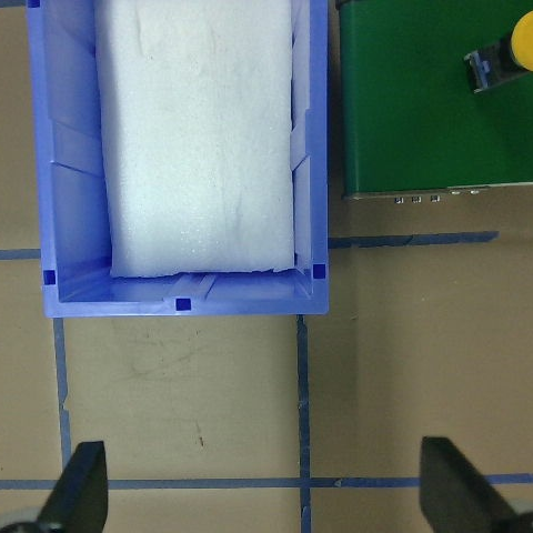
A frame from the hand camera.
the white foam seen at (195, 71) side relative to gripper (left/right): left
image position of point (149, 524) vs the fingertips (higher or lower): lower
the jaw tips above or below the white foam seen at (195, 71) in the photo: below
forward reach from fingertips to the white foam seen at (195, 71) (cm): 31.1
